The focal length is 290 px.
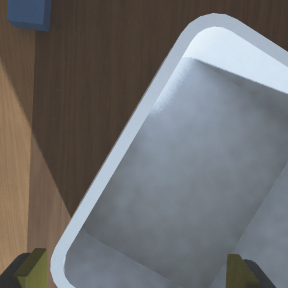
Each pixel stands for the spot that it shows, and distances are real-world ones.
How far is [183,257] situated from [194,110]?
121 mm

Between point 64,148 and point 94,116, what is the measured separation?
0.116 ft

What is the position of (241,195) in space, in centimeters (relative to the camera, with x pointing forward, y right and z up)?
(23.9, 8.0, -4.2)

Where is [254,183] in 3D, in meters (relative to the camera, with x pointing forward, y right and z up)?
(0.239, 0.090, -0.032)

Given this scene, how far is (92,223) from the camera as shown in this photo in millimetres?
233

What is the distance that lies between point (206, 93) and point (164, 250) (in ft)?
0.43

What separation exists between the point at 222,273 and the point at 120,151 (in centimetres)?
15.1

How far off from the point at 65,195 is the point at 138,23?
0.488 ft

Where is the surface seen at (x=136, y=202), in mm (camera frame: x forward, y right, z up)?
(234, -6, -47)

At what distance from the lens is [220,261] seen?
0.24 meters

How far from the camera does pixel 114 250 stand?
235mm

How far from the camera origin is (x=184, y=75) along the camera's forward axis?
22.9cm

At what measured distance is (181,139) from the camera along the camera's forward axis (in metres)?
0.23

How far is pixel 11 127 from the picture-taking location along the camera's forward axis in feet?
0.74

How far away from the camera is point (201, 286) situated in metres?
0.24

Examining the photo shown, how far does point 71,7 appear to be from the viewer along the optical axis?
0.22 meters

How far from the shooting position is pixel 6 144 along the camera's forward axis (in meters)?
0.23
